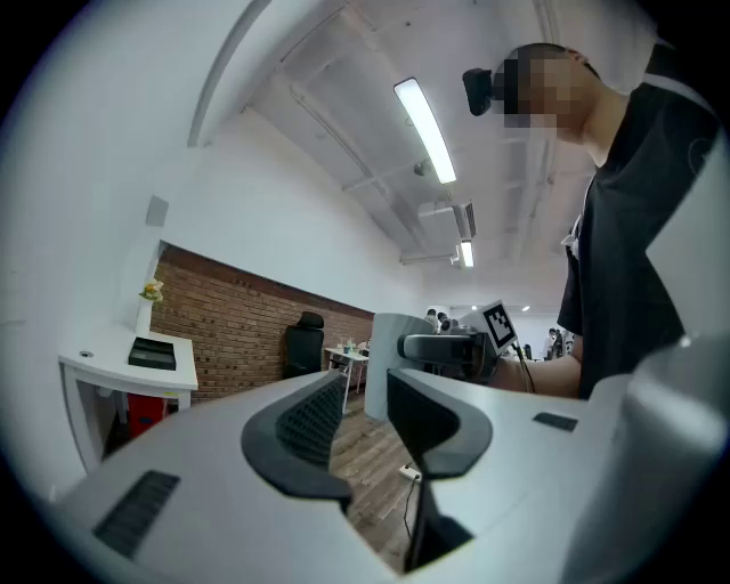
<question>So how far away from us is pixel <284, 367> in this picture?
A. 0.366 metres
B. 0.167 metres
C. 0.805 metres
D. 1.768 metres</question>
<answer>D.</answer>
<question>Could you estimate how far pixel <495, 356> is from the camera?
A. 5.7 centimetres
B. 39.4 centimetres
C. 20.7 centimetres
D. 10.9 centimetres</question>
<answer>C.</answer>
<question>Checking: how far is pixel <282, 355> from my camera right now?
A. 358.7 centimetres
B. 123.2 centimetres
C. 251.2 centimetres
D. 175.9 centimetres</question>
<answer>D.</answer>
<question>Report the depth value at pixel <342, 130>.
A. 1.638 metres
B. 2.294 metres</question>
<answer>A.</answer>
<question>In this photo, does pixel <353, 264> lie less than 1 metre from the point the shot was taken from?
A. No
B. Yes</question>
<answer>A.</answer>
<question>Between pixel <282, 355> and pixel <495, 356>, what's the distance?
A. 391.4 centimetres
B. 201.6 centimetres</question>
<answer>B.</answer>
